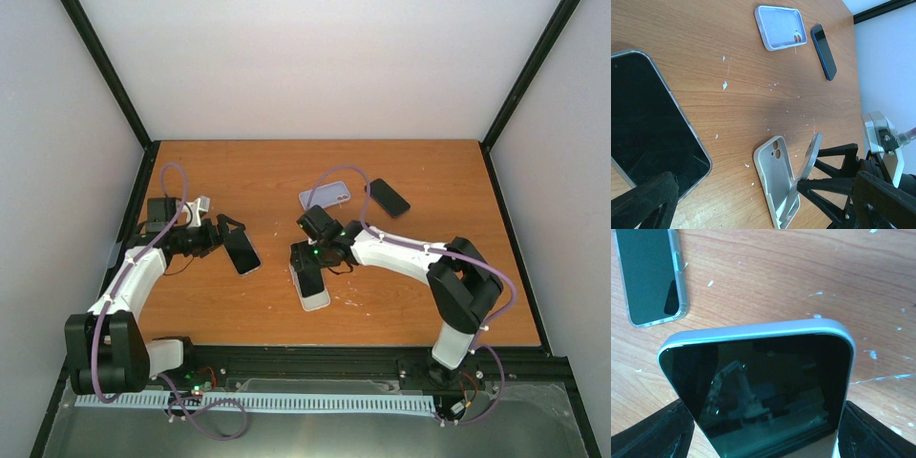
Prompt: Horizontally speaking, is the white phone case near (774, 168) right of the tool tip? Answer in JSON.
Response: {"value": true}

